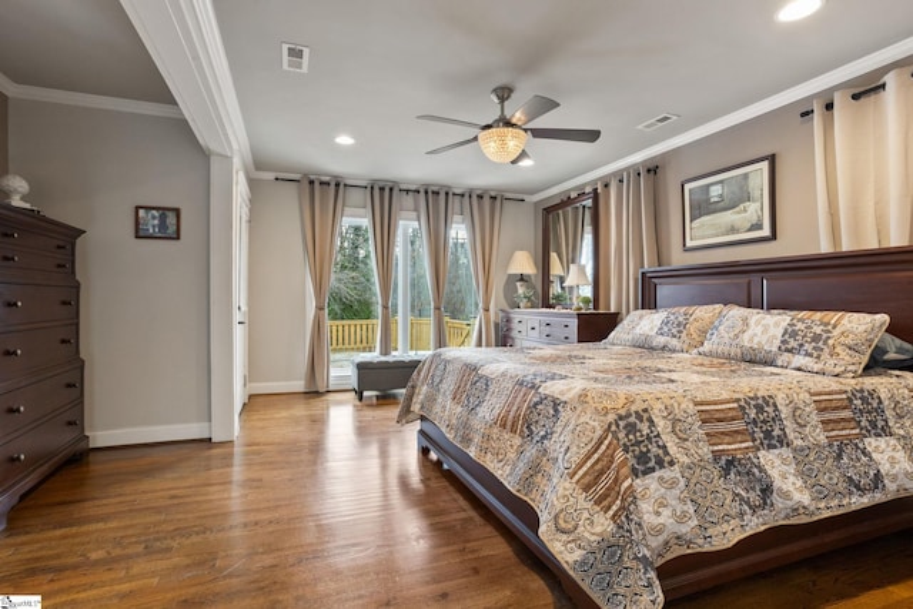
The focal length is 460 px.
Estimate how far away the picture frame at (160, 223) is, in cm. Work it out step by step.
Endpoints: (134, 222), (180, 222)
Actual size ~ 34.4 cm
Size in pixels = 180 - 134 = 46 px
Depth = focal length * actual size / size in pixels = 460 * 34.4 / 46 = 344.0 cm
